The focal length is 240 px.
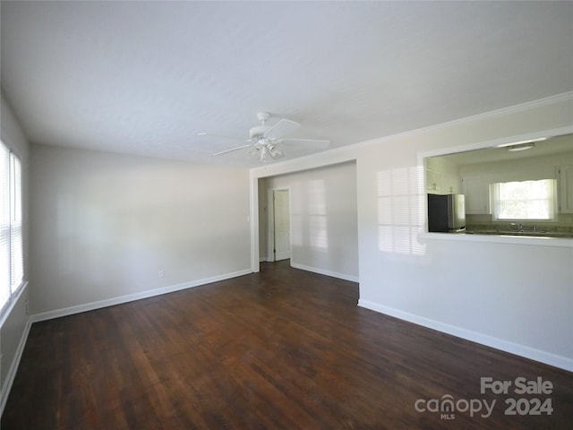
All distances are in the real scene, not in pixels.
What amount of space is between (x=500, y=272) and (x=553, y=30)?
2138 mm

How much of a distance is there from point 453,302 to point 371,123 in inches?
89.5

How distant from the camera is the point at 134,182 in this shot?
13.4 feet

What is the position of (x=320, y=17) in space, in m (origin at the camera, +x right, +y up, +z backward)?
(0.17, 0.99, -1.21)

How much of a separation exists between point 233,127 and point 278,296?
2794 mm

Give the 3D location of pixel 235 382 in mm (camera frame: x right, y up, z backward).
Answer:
(-445, -1445, -2092)

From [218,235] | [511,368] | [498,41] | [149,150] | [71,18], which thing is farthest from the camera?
[218,235]

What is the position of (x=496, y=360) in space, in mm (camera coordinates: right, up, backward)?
(2037, -1412, -2346)

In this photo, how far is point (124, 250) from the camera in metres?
4.00

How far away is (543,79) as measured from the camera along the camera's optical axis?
184 centimetres

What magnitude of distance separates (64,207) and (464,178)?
712 centimetres

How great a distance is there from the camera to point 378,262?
3.44 metres

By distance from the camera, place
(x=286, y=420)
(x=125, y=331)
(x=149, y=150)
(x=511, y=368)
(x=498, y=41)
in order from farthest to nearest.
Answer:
1. (x=149, y=150)
2. (x=125, y=331)
3. (x=511, y=368)
4. (x=286, y=420)
5. (x=498, y=41)

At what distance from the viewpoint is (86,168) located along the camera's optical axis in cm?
369

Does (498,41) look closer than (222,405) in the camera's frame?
Yes

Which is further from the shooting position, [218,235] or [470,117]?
[218,235]

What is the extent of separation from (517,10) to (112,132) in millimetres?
3661

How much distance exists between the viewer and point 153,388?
204cm

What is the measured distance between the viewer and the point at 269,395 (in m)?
1.93

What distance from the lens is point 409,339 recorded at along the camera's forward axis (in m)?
2.72

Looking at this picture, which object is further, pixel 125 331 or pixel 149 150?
pixel 149 150

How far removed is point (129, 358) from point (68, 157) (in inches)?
119

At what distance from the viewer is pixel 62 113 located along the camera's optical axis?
2342mm
